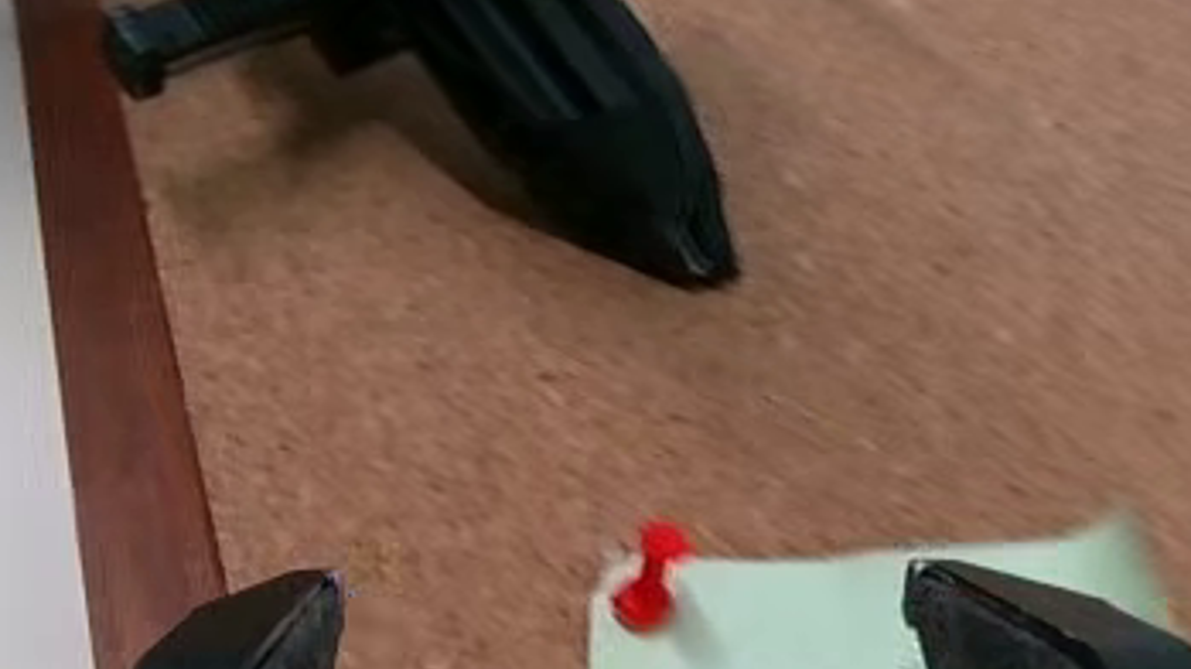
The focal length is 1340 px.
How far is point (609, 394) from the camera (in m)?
0.206
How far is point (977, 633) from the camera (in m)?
0.094
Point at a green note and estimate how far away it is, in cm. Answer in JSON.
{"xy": [779, 667], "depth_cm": 17.0}
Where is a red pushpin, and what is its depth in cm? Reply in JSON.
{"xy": [643, 599], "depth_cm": 17.4}
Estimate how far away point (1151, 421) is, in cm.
20.7
